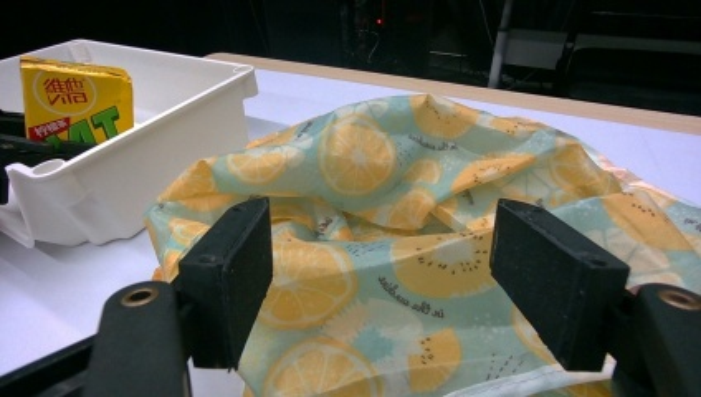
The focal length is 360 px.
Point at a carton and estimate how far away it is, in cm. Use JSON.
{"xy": [73, 100], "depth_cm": 25.4}
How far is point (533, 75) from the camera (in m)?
1.713
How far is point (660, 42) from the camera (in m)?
1.248
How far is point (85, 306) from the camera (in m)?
0.230
